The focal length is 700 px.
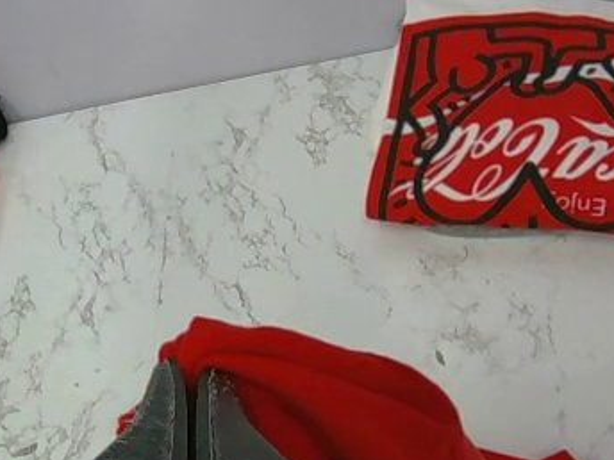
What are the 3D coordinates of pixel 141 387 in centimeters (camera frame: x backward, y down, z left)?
(-57.8, 13.5, 14.1)

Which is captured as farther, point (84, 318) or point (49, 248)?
point (49, 248)

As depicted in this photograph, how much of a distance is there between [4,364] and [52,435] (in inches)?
3.84

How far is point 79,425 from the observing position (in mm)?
569

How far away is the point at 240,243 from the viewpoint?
64.4 cm

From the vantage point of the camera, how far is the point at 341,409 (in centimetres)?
14.8

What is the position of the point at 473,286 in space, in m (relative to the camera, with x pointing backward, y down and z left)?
(-0.577, 0.046, -0.131)

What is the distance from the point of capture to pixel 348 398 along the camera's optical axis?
151mm

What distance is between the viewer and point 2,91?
77.0 centimetres

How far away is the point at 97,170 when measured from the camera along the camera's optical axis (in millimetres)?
734

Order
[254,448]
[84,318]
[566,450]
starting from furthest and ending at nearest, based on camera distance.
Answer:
[84,318] > [566,450] > [254,448]

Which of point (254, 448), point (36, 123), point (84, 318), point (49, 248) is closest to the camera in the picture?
point (254, 448)

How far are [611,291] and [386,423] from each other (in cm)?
45.2

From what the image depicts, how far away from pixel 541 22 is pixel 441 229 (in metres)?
0.194

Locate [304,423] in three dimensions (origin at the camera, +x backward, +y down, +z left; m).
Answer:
(-0.146, 0.041, 0.001)

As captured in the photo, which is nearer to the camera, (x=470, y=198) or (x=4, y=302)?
(x=470, y=198)

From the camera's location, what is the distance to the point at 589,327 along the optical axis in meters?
0.542

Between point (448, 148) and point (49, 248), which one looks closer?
point (448, 148)

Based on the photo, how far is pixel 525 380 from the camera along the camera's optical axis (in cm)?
52.7

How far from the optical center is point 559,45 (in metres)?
0.614

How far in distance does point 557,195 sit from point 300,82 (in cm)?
30.2

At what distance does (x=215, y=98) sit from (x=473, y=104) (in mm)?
282

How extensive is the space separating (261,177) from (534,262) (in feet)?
0.843
